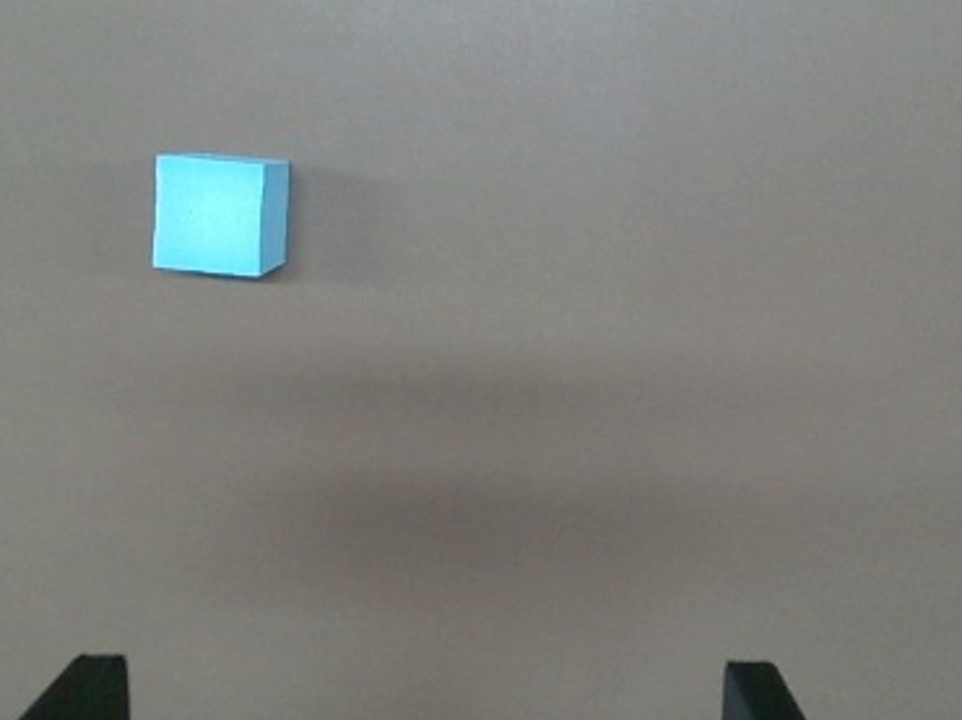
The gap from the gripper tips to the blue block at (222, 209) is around 16.1 inches.
